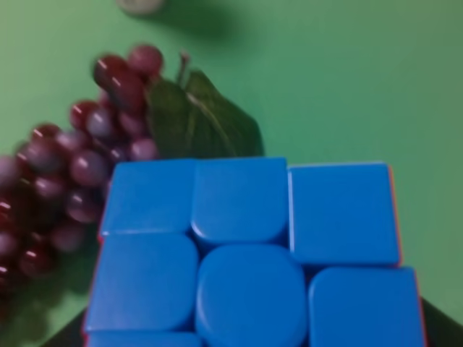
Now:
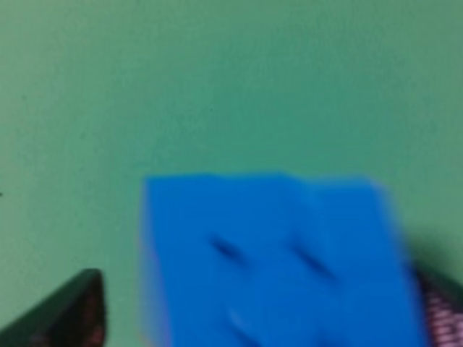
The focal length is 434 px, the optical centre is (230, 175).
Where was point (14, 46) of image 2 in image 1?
[339, 123]
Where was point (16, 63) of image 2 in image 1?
[339, 134]
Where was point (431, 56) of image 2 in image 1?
out of view
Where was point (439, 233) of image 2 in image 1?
out of view
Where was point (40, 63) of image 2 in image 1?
[356, 137]
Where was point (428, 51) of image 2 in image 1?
out of view
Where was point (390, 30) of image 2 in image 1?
out of view
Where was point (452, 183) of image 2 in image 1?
out of view
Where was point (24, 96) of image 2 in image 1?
[341, 157]
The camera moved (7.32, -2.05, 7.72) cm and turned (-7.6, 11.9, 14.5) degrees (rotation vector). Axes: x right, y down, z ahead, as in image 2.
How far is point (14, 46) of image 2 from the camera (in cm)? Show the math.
Same point in image 1: (339, 123)
Lens distortion: small
Corrected for the turn = (339, 123) rotated by (7.6, -11.9, -14.5) degrees = (226, 51)
Shift in x = 226 - 14 = 212 px
Pixels from centre = 226 - 230 = -4 px
Depth = (focal length · move right - pixels from centre · move ahead) / shift = (434 · 7.32 - (-4) · 7.72) / 212 = (3176.88 - (-30.88)) / 212 = 3207.76 / 212 = 15.1 cm
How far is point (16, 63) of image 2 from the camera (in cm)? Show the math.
Same point in image 1: (339, 134)
Lens distortion: small
Corrected for the turn = (339, 134) rotated by (7.6, -11.9, -14.5) degrees = (228, 62)
Shift in x = 228 - 16 = 212 px
Pixels from centre = 228 - 230 = -2 px
Depth = (focal length · move right - pixels from centre · move ahead) / shift = (434 · 7.32 - (-2) · 7.72) / 212 = (3176.88 - (-15.44)) / 212 = 3192.32 / 212 = 15.1 cm
